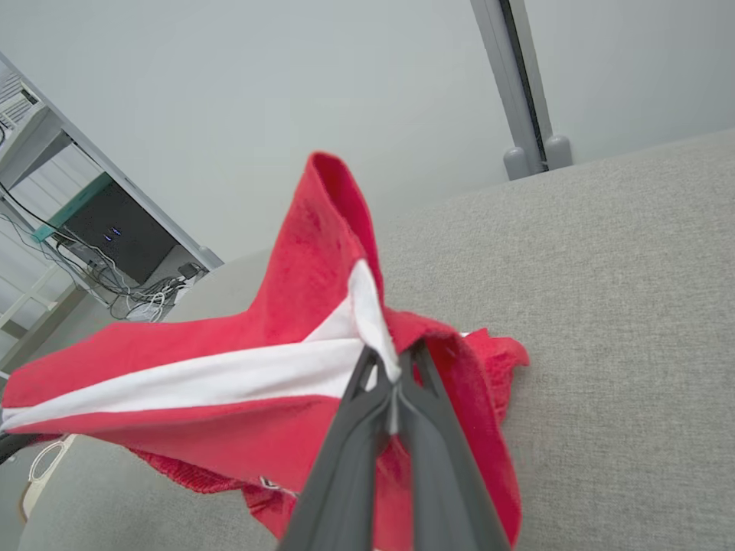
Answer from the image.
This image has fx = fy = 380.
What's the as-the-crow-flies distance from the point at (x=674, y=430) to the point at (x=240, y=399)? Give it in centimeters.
Roughly 18.9 centimeters.
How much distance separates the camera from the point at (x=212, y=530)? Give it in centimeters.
I'd say 25.7 centimeters.
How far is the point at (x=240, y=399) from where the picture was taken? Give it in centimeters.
About 13.3 centimeters from the camera.
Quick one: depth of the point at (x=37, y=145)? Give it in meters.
I'd estimate 1.240 meters.
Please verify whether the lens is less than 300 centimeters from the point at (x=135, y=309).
Yes.
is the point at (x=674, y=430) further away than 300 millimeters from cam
No.
